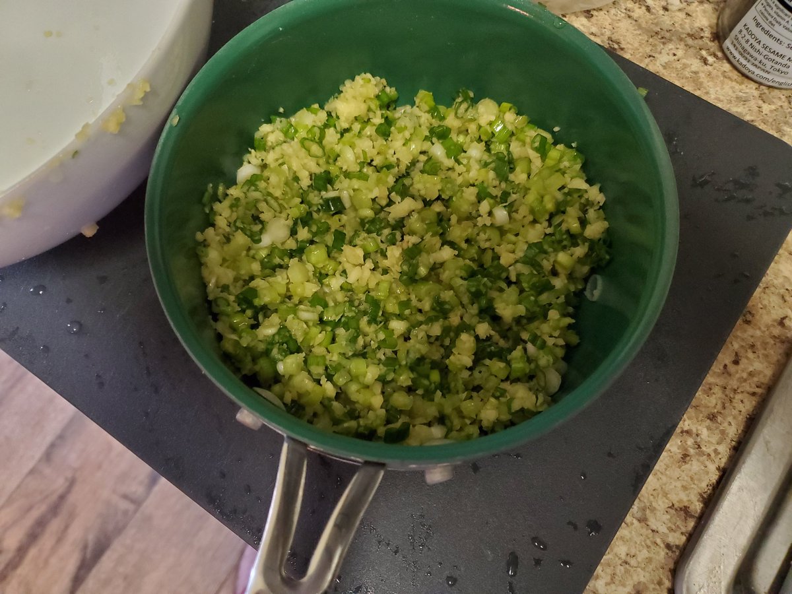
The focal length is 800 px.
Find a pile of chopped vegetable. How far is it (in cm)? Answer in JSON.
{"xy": [404, 264], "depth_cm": 30.0}
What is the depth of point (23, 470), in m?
0.395
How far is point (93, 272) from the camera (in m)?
0.319
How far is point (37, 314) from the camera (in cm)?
31.6
